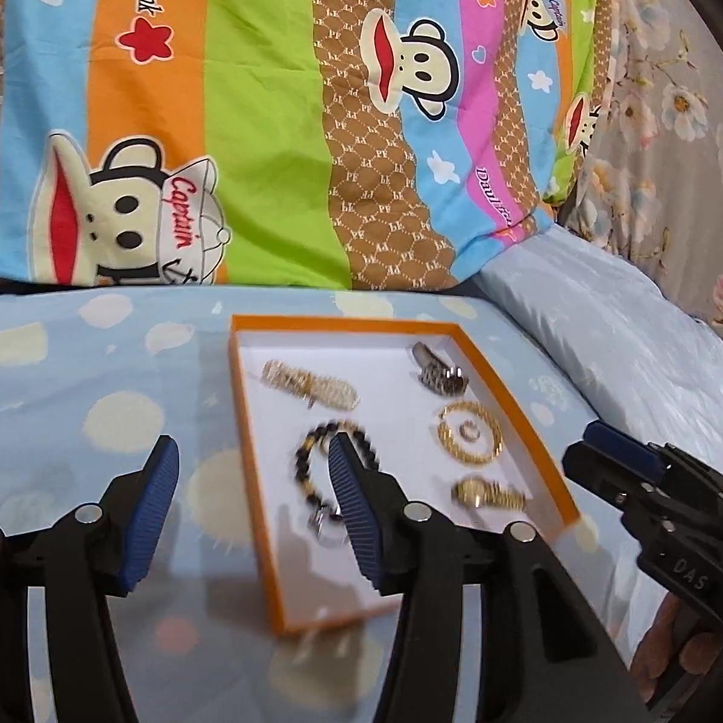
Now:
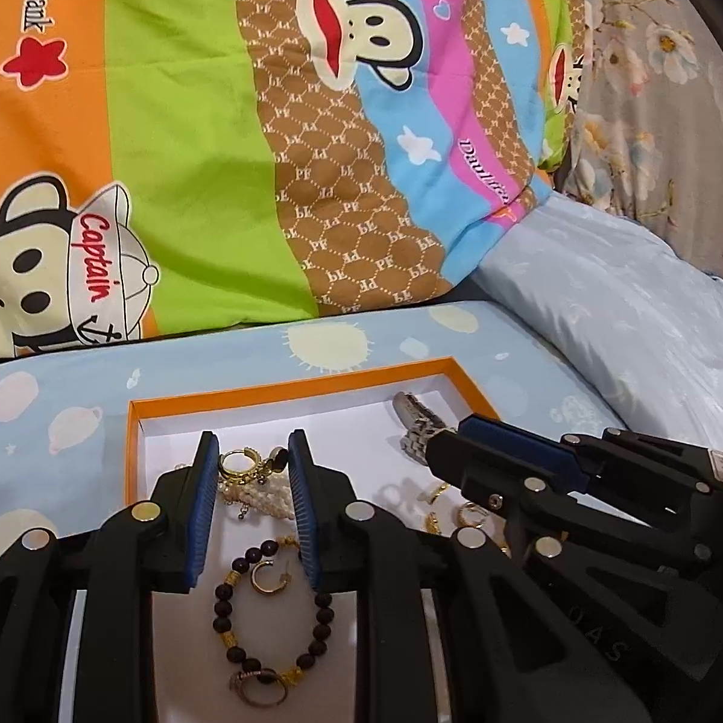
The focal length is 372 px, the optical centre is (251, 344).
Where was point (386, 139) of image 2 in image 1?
[418, 159]
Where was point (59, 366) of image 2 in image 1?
[147, 294]
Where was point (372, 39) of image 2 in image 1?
[418, 73]
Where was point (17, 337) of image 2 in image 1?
[102, 269]
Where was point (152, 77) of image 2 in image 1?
[242, 76]
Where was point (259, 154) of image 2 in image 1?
[321, 155]
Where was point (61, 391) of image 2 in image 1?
[155, 309]
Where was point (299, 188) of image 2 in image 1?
[347, 187]
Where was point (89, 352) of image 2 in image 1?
[169, 287]
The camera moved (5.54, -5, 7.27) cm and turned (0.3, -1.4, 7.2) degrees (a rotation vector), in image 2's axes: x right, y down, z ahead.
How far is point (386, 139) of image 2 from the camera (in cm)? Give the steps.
Match in image 1: (418, 159)
Lens distortion: too large to triangulate
Estimated depth ~ 36.1 cm
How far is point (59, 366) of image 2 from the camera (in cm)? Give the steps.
Match in image 1: (147, 294)
Lens distortion: too large to triangulate
Estimated depth ~ 24.8 cm
